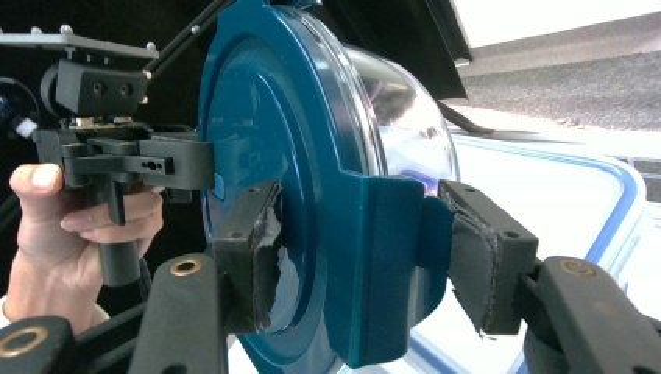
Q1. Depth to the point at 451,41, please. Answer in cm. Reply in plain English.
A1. The point at 451,41 appears at a camera distance of 175.0 centimetres.

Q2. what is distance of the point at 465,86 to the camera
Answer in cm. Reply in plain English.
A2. From the lens, the point at 465,86 is about 171.6 centimetres away.

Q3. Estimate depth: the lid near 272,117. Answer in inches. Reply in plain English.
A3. The lid near 272,117 has a depth from the camera of 4.0 inches.

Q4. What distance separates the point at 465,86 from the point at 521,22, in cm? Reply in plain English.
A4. A straight line from the point at 465,86 to the point at 521,22 would be 35.4 centimetres long.

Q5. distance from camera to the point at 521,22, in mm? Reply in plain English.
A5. From the lens, the point at 521,22 is about 1537 millimetres away.

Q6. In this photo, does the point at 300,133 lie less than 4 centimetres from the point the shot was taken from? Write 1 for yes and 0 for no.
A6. 0

